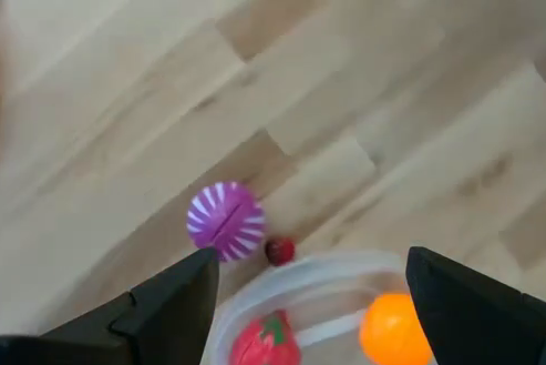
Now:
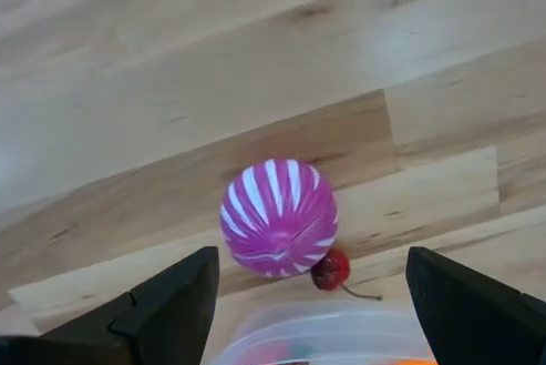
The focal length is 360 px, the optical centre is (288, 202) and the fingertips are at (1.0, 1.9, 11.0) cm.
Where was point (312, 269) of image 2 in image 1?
[265, 253]
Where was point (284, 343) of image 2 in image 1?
[260, 304]
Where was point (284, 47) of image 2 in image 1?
[198, 126]
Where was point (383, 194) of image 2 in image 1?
[295, 189]
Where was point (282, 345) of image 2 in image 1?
[260, 306]
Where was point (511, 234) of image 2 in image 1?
[399, 186]
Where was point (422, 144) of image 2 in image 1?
[303, 150]
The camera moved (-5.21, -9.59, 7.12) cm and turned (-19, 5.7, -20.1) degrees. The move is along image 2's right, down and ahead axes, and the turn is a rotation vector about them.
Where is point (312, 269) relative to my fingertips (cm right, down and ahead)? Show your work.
Same point in image 1: (265, 253)
Lens distortion: small
Without the rotation = (265, 253) rotated by (19, -5.7, 20.1) degrees = (233, 117)
Parallax in y = 117 - 269 = -152 px
Pixels from centre = 117 - 202 = -85 px
Depth = (focal length × move down - pixels from centre × move ahead) / parallax = (360 × (-9.59) - (-85) × 7.12) / (-152) = (-3452.4 - (-605.2)) / (-152) = -2847.2 / (-152) = 18.7 cm
Right of the camera = (x - centre x) × depth / focal length = (312 - 288) × 18.7 / 360 = 1.2 cm
Down from the camera = (y - centre y) × depth / focal length = (269 - 202) × 18.7 / 360 = 3.5 cm
From the fingertips = (right, down, depth) - fingertips = (1.2, 3.5, 18.7) - (1.0, 1.9, 11.0) = (0.2, 1.6, 7.7) cm
Would closing now pinch that exact spot? no
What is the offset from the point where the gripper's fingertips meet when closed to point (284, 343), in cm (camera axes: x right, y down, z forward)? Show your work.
Same point in image 1: (260, 304)
Lens distortion: small
Without the rotation = (260, 304) rotated by (19, -5.7, 20.1) degrees = (213, 163)
Parallax in y = 163 - 343 = -180 px
Pixels from centre = 163 - 202 = -39 px
Depth = (focal length × move down - pixels from centre × move ahead) / parallax = (360 × (-9.59) - (-39) × 7.12) / (-180) = (-3452.4 - (-277.68)) / (-180) = -3174.72 / (-180) = 17.6 cm
Right of the camera = (x - centre x) × depth / focal length = (284 - 288) × 17.6 / 360 = -0.2 cm
Down from the camera = (y - centre y) × depth / focal length = (343 - 202) × 17.6 / 360 = 6.9 cm
From the fingertips = (right, down, depth) - fingertips = (-0.2, 6.9, 17.6) - (1.0, 1.9, 11.0) = (-1.2, 5.0, 6.6) cm
Would closing now pinch that exact spot? no
